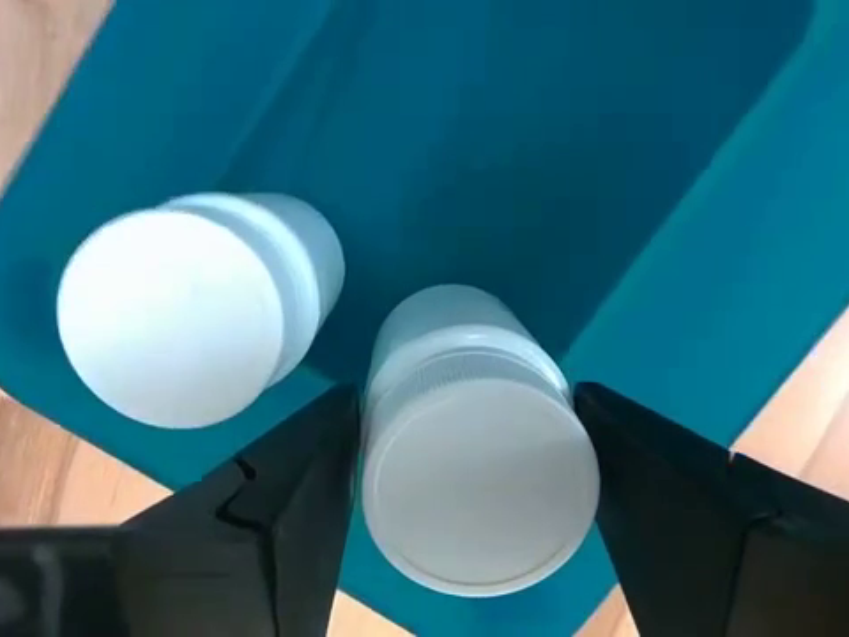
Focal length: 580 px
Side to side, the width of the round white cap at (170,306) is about 1.4 in.
